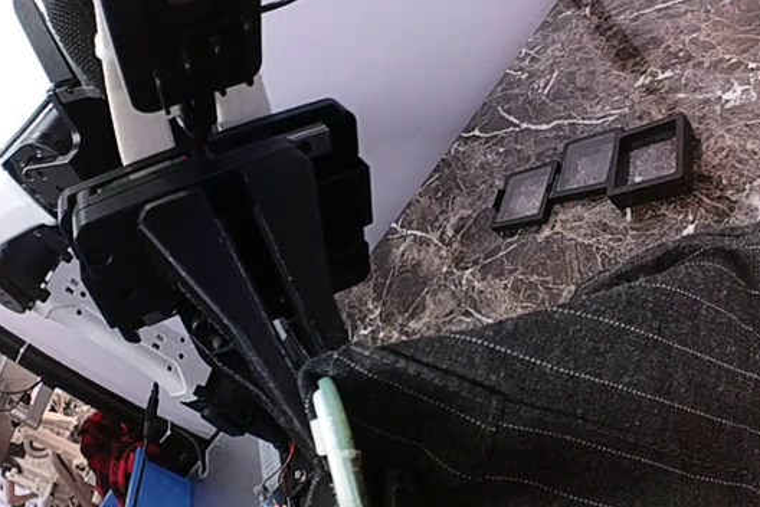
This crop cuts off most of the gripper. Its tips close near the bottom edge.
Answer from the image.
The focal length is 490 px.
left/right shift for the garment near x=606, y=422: right 4.9 cm
